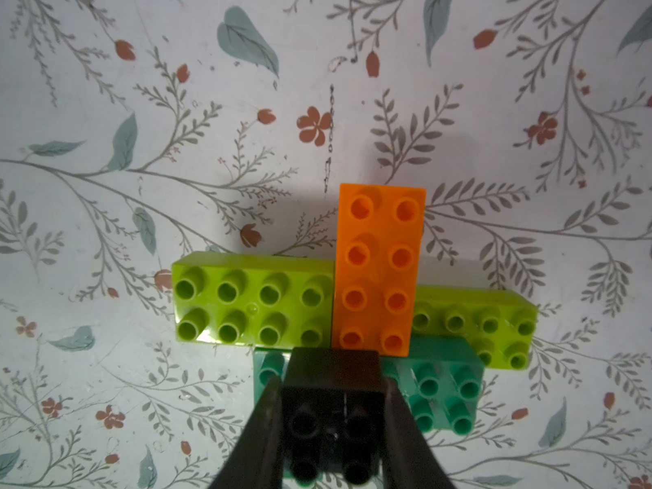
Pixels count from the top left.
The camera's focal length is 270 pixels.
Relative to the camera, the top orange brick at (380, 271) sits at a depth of 4.1 inches.
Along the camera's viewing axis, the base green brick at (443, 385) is 4.4 inches out.
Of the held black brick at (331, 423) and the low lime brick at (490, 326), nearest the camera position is the held black brick.
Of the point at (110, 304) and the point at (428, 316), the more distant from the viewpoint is the point at (110, 304).
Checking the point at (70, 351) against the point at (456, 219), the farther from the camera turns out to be the point at (70, 351).
